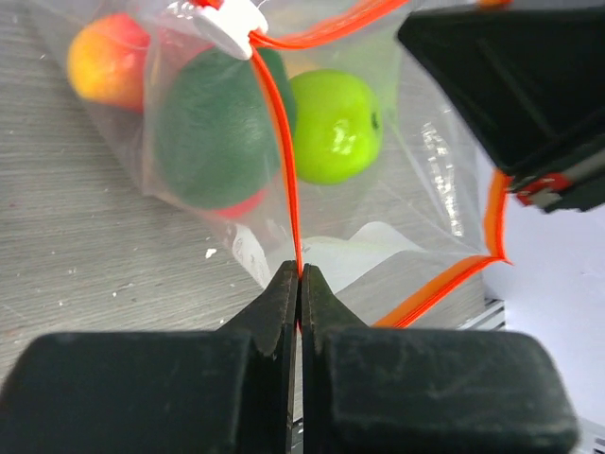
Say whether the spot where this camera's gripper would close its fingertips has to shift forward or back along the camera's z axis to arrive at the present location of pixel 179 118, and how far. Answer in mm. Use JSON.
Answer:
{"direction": "forward", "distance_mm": 37}

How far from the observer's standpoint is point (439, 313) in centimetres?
56.6

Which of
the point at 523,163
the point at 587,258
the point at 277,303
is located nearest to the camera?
the point at 277,303

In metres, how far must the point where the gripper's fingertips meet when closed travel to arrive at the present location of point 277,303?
0.050

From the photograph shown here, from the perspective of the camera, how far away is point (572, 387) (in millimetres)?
639

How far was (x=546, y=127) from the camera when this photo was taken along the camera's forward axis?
0.141 meters

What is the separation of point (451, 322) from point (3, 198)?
58.1 cm

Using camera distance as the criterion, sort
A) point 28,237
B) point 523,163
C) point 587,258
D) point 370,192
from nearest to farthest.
1. point 523,163
2. point 28,237
3. point 370,192
4. point 587,258

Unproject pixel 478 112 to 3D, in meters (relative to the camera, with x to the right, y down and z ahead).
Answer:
(0.075, -0.049, 0.156)

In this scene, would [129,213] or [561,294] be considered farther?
[561,294]

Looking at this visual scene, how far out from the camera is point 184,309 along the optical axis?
1.019 feet

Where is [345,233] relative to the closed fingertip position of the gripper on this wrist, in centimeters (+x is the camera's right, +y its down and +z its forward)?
(5.2, -1.2, 28.7)

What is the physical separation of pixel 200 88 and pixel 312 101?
87 millimetres

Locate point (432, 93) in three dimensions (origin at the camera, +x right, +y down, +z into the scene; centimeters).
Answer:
(19.4, -20.2, 55.0)

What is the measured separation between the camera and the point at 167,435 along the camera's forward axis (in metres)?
0.029

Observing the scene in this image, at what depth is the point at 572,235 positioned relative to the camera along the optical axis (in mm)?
601

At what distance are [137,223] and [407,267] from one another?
363 millimetres

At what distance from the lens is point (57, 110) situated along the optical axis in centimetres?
25.3

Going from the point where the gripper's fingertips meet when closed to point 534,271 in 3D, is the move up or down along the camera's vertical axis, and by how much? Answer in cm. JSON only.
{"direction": "down", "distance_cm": 6.0}

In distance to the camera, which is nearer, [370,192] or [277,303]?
[277,303]

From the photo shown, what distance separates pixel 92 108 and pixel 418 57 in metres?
0.229

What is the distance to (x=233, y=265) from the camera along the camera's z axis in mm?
341

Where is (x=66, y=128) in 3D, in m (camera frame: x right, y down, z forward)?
(-0.165, -0.070, 0.257)

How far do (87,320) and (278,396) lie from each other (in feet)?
0.855

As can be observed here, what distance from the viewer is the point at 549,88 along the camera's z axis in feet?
0.445

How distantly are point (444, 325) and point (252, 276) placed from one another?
366 mm

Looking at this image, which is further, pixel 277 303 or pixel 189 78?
pixel 189 78
